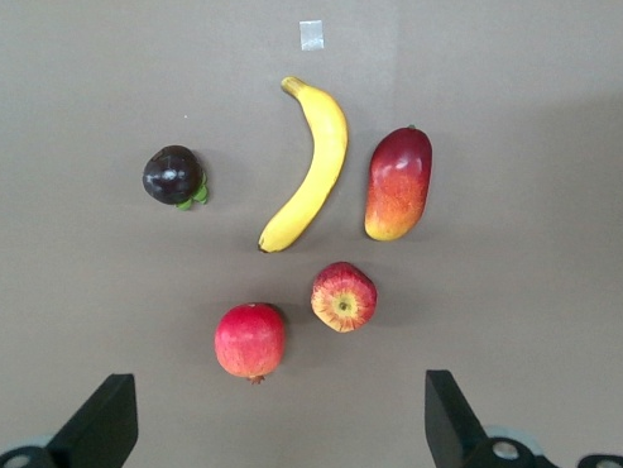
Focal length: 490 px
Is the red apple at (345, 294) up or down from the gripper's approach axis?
Down
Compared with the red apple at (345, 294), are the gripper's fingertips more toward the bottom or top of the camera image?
Bottom
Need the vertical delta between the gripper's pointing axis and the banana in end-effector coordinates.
119 millimeters up
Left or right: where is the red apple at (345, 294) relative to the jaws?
Right
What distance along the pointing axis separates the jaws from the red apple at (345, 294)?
Approximately 334 millimeters
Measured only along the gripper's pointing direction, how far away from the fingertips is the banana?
Approximately 351 millimeters
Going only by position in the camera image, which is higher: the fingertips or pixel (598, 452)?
The fingertips
